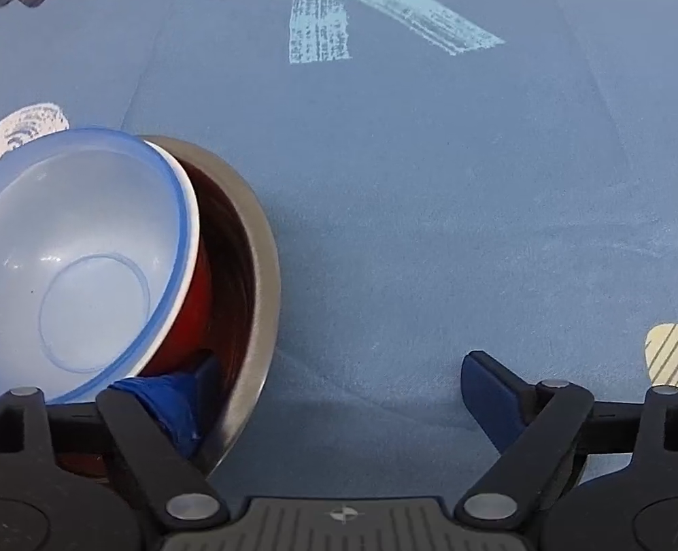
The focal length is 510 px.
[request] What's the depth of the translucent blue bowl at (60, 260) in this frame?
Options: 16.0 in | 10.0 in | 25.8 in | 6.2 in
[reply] 6.2 in
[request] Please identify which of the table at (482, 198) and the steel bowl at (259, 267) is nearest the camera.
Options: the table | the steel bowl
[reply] the steel bowl
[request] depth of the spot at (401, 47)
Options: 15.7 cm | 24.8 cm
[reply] 24.8 cm
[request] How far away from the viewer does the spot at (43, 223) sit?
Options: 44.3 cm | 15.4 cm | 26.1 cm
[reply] 15.4 cm
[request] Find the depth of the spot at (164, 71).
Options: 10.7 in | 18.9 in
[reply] 10.7 in
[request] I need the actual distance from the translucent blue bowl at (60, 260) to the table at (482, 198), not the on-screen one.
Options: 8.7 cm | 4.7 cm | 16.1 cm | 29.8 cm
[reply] 16.1 cm
